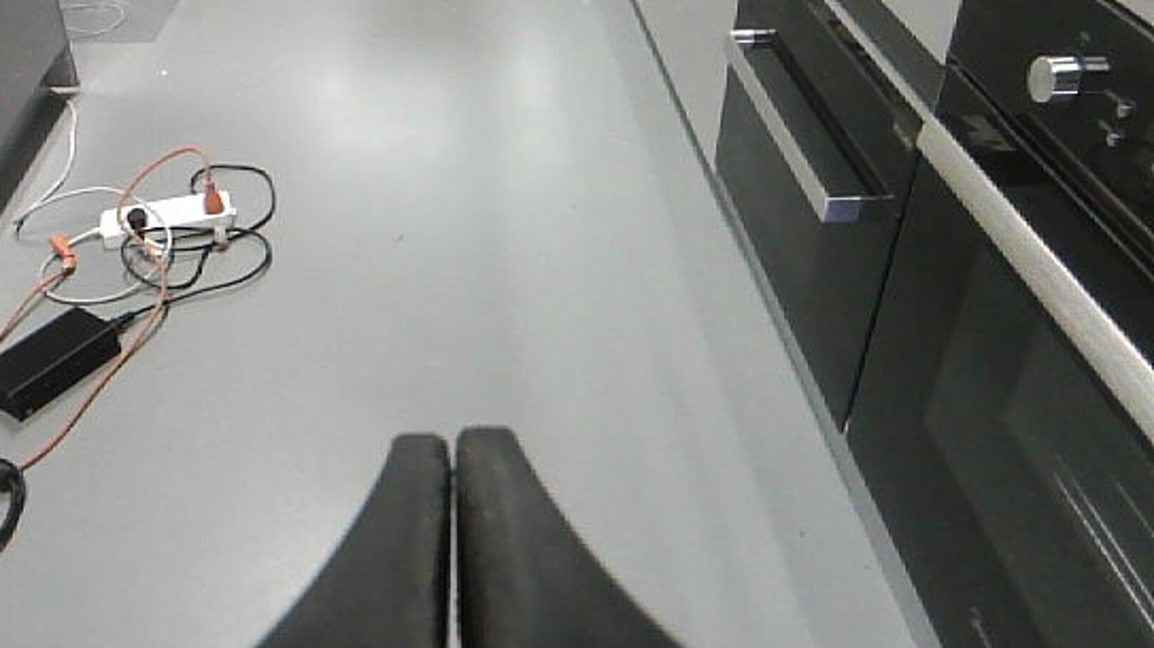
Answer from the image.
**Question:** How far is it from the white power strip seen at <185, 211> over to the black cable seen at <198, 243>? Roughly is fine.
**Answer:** around 7 cm

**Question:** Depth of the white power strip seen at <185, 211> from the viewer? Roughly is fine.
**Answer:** around 177 cm

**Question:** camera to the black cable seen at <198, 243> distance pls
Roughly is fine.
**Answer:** around 174 cm

